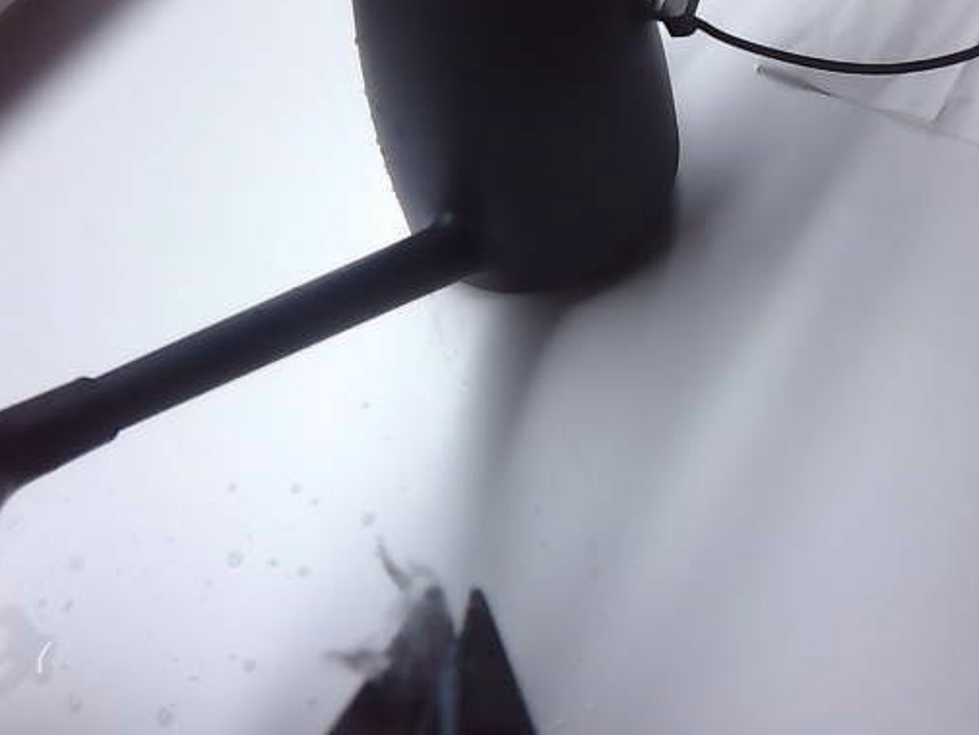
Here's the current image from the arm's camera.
- how much further forward from the fingertips to the can at x=520, y=74
Give it in cm. No need to be exact. Just the number.
= 25
